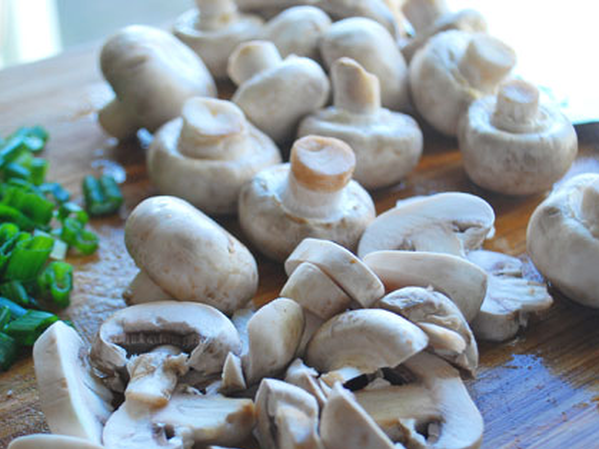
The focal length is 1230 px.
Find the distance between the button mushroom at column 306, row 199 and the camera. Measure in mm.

371 mm.

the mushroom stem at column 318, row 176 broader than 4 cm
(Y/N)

N.

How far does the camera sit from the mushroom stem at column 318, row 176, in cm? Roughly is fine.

About 36 cm from the camera.

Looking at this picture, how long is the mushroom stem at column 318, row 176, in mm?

About 24 mm.

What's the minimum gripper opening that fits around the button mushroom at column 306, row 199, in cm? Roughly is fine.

Looks like 4 cm.

